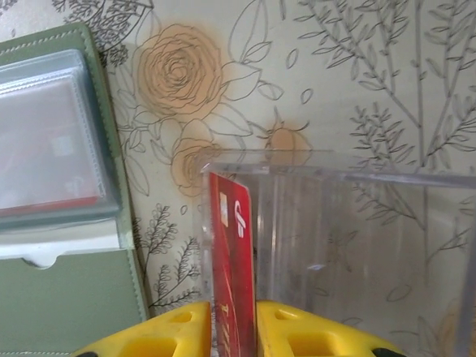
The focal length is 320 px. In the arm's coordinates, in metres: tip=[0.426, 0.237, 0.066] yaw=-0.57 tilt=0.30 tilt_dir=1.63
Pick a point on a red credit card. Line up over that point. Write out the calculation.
Red credit card: at (236, 198)
Spot straight below the gripper: (233, 313)
Offset right in the picture ≈ 0.002 m
Offset up in the picture ≈ 0.036 m
Picture right, in the arm's axes = (cos(yaw), sin(yaw)) = (cos(-0.57), sin(-0.57)) = (0.842, -0.540)
Picture up, in the arm's axes = (-sin(yaw), cos(yaw)) = (0.540, 0.842)
Move = offset right · picture right + offset up · picture up = 0.002 · (0.842, -0.540) + 0.036 · (0.540, 0.842) = (0.021, 0.029) m
New position = tip + move = (0.426, 0.237) + (0.021, 0.029) = (0.447, 0.266) m
Length of the move = √(0.021² + 0.029²) = 0.036 m
Lined up before moving (within 0.02 m)? 0.036 ≥ 0.02, so no
